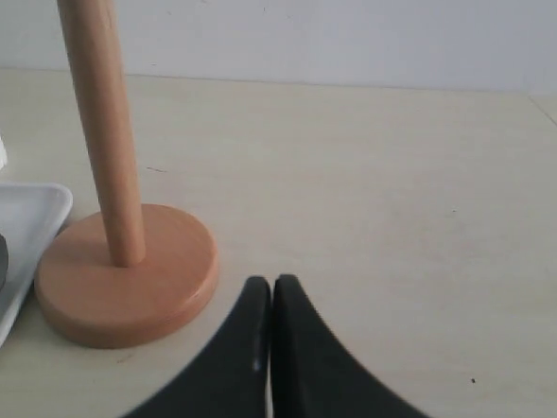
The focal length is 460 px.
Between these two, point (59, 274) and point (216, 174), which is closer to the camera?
point (59, 274)

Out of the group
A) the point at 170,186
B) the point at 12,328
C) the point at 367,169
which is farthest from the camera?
the point at 367,169

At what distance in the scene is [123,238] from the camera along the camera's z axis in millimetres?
324

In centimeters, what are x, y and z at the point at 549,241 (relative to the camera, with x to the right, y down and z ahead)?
(23.5, 2.8, 41.0)

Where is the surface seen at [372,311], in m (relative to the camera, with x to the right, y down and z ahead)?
(0.067, 0.074, 0.341)

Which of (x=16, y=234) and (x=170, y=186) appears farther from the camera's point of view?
(x=170, y=186)

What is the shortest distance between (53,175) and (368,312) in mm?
327

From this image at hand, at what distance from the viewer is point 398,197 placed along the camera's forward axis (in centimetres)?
45.3

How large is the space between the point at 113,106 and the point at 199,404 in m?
0.231

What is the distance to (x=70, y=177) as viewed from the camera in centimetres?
45.8

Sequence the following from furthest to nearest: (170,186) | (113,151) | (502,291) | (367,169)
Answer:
1. (367,169)
2. (170,186)
3. (502,291)
4. (113,151)

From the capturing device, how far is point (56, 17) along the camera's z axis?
61.0 centimetres

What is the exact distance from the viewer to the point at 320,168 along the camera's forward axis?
488 mm

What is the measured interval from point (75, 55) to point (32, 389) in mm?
196

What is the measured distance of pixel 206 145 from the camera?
517 millimetres

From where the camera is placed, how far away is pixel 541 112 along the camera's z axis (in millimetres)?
617

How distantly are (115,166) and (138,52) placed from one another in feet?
1.366

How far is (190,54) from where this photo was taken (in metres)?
0.641

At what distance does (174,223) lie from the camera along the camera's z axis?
378 mm

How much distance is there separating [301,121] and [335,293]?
278mm

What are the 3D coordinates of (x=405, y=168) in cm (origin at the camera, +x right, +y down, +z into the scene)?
(13.5, -4.3, 49.5)

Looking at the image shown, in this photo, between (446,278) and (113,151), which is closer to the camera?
(113,151)

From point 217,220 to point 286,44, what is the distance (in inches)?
12.67
